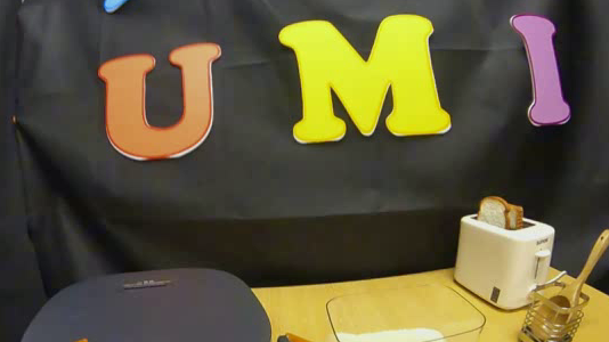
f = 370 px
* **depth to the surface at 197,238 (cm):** 60
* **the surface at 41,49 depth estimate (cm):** 58
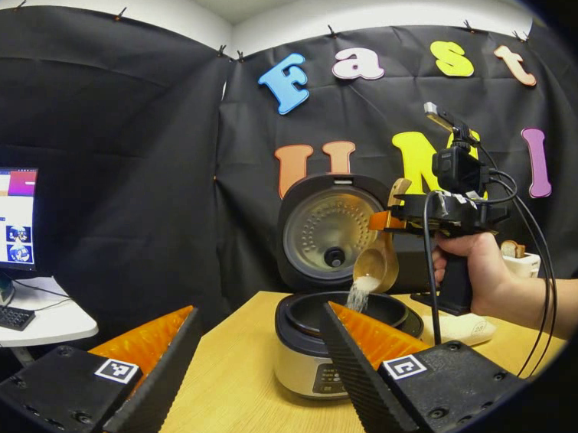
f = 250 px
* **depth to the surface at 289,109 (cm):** 94
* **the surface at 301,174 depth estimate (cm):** 87
